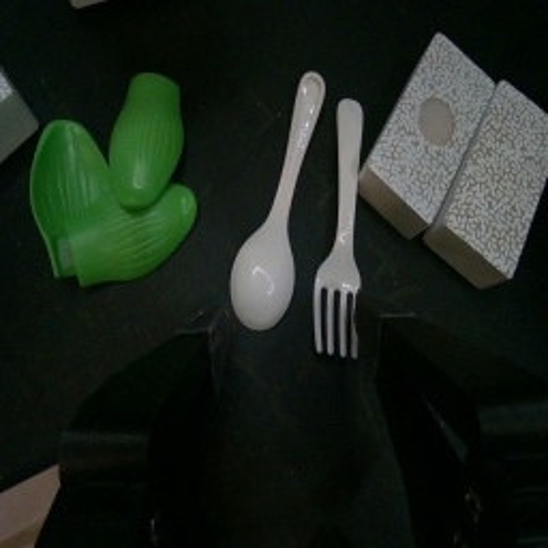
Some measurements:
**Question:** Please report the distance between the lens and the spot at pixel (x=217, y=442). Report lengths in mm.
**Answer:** 152

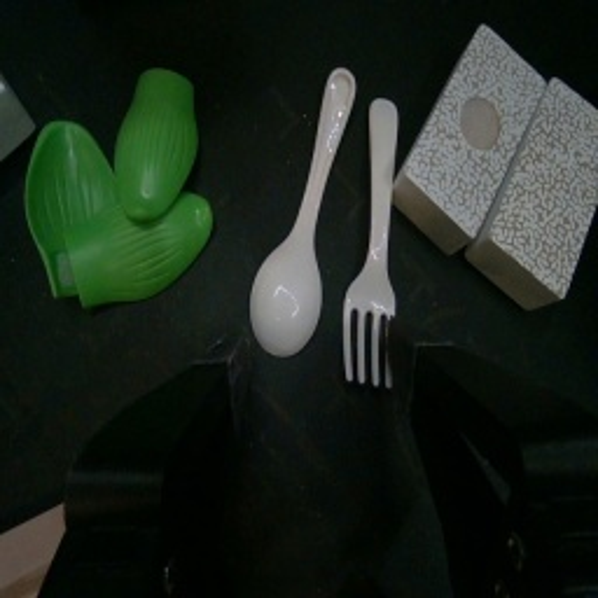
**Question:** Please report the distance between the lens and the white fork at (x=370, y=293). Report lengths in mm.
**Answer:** 161

